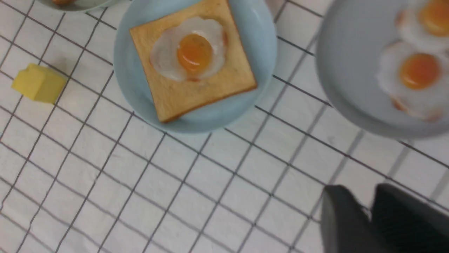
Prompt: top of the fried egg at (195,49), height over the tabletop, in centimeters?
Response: 3.9 centimetres

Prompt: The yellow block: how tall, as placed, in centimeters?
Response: 3.6 centimetres

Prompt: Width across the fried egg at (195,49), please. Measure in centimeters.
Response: 8.2 centimetres

